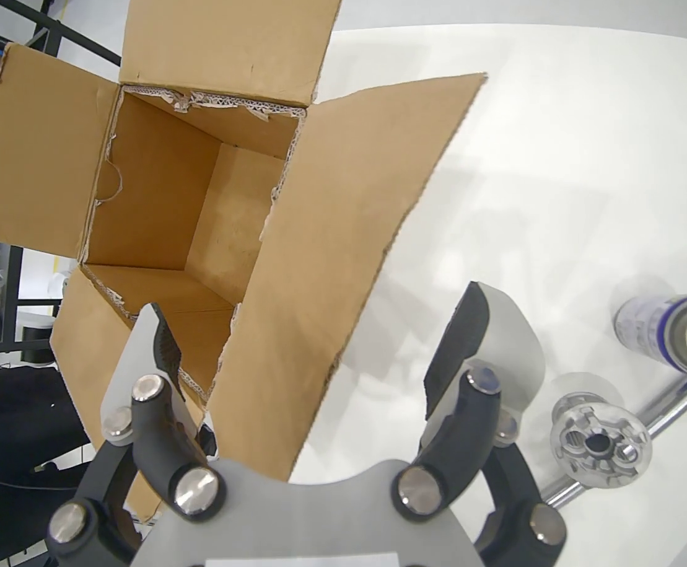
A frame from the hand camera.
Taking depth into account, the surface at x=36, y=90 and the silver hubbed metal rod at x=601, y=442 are 633 millimetres apart.
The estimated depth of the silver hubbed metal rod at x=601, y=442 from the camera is 206 millimetres.
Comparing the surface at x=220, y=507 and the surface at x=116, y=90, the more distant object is the surface at x=116, y=90.
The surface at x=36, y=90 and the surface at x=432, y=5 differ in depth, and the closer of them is the surface at x=36, y=90.
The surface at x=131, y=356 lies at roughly 87 millimetres from the camera.
